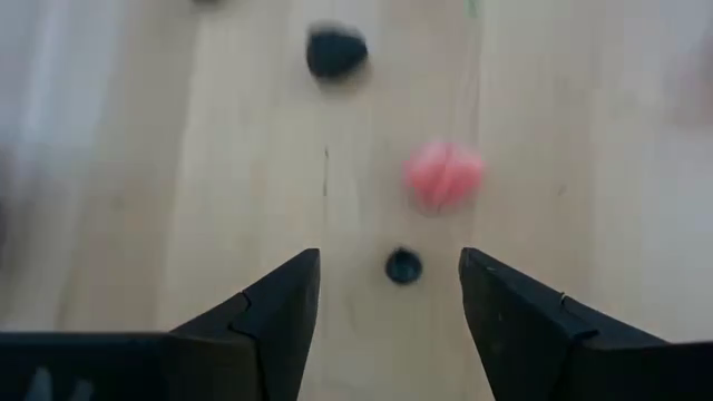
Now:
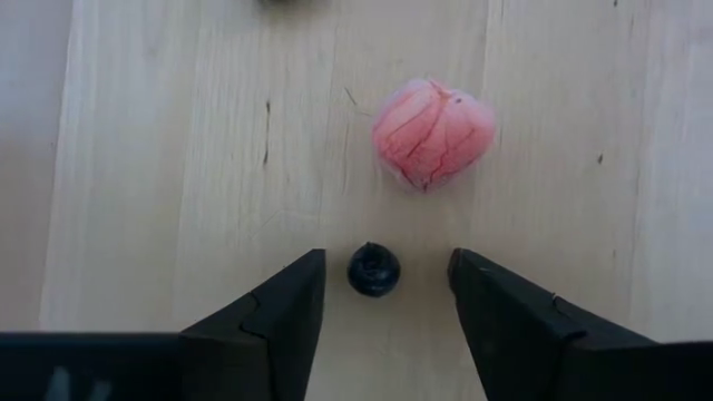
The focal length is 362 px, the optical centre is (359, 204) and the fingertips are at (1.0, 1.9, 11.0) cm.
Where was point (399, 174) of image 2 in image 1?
[421, 199]
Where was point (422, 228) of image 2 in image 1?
[438, 238]
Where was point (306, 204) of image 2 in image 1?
[356, 221]
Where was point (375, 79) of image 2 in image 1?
[402, 134]
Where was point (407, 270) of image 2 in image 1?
[428, 266]
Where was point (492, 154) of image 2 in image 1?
[486, 186]
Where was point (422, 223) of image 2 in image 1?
[438, 233]
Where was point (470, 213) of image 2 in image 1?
[471, 226]
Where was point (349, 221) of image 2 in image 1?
[386, 232]
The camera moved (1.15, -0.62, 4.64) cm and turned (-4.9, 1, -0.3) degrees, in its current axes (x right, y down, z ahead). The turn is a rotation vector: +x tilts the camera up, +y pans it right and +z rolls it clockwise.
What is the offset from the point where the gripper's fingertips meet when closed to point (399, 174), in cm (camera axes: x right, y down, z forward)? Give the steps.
In image 1: (421, 199)
Lens distortion: small
Corrected for the turn = (421, 199) rotated by (4.9, -1, 0.3) degrees = (415, 168)
Parallax in x = 415 - 399 = 16 px
Pixels from centre = 415 - 359 = 56 px
Depth = (focal length * move right - pixels from centre * move ahead) / parallax = (362 * 1.15 - 56 * 4.64) / 16 = (416.3 - 259.84) / 16 = 156.46 / 16 = 9.8 cm
Right of the camera = (x - centre x) * depth / focal length = (399 - 359) * 9.8 / 362 = 1.1 cm
Down from the camera = (y - centre y) * depth / focal length = (174 - 204) * 9.8 / 362 = -0.8 cm
Offset = (right, down, depth) - fingertips = (1.1, -0.8, 9.8) - (1.0, 1.9, 11.0) = (0.1, -2.7, -1.2) cm
Between the fingers? no
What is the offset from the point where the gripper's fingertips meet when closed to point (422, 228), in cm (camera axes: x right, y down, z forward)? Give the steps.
In image 1: (438, 238)
Lens distortion: small
Corrected for the turn = (438, 238) rotated by (4.9, -1, 0.3) degrees = (431, 207)
Parallax in y = 207 - 228 = -21 px
Pixels from centre = 207 - 204 = 3 px
Depth = (focal length * move down - pixels from centre * move ahead) / parallax = (362 * (-0.62) - 3 * 4.64) / (-21) = (-224.44 - 13.92) / (-21) = -238.36 / (-21) = 11.4 cm
Right of the camera = (x - centre x) * depth / focal length = (422 - 359) * 11.4 / 362 = 2.0 cm
Down from the camera = (y - centre y) * depth / focal length = (228 - 204) * 11.4 / 362 = 0.8 cm
Offset = (right, down, depth) - fingertips = (2.0, 0.8, 11.4) - (1.0, 1.9, 11.0) = (1.0, -1.1, 0.4) cm
Between the fingers? maybe
